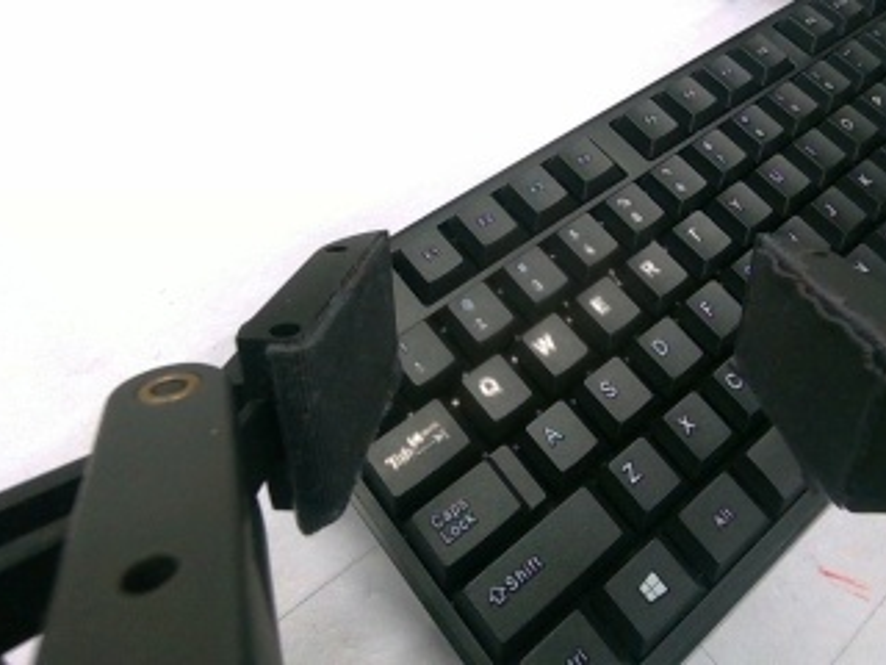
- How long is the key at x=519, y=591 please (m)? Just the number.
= 0.037
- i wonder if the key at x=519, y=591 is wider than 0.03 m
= No
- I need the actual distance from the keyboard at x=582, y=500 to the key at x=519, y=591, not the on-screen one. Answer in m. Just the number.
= 0.024
